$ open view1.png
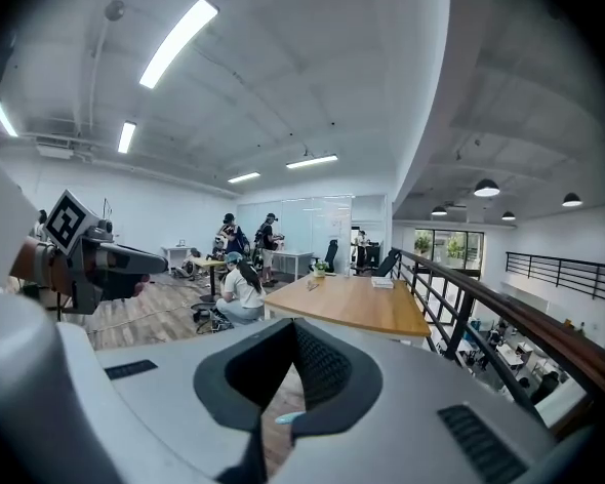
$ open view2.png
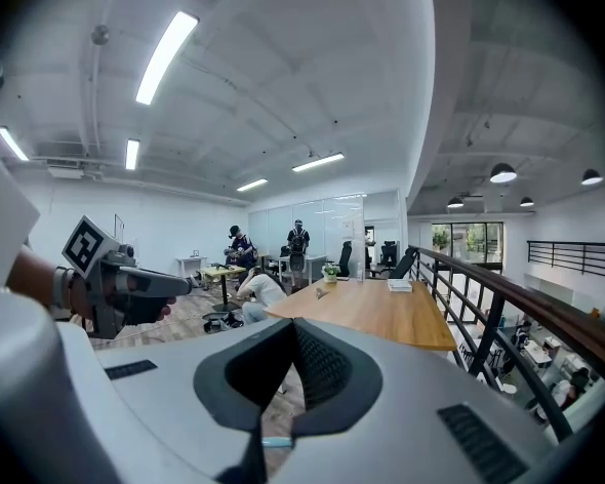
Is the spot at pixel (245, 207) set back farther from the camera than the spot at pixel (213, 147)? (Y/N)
Y
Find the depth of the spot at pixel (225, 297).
259 cm
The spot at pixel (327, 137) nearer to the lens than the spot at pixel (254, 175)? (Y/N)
Y
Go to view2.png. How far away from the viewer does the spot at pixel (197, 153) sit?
360 cm
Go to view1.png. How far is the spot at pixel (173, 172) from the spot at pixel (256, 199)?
293 cm
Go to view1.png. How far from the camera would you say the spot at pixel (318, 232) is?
448 cm
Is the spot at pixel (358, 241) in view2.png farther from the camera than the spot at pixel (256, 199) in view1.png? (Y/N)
N
